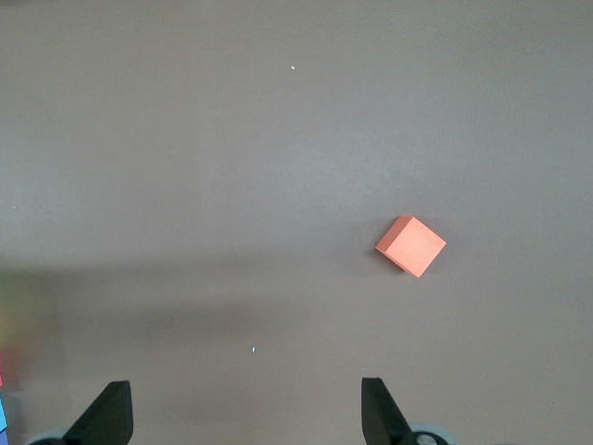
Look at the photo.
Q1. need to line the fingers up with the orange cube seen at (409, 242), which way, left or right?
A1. Right.

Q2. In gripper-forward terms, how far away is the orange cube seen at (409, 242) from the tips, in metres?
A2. About 0.367 m.

